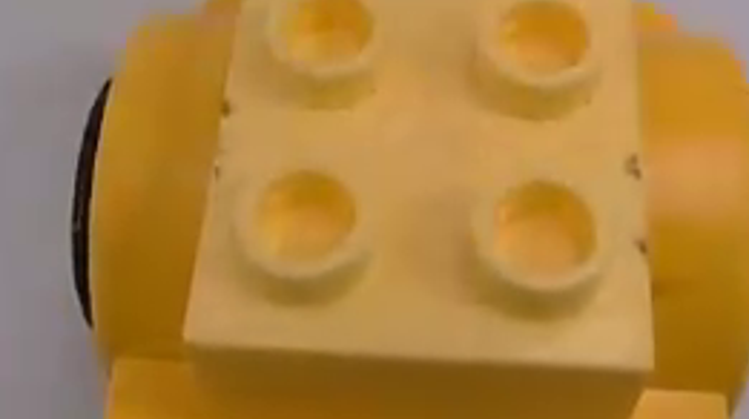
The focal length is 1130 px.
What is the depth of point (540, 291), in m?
0.076
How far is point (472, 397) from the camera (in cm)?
8.0
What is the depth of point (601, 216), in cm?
8.0
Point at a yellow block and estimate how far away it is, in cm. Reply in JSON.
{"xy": [420, 262], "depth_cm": 8.0}
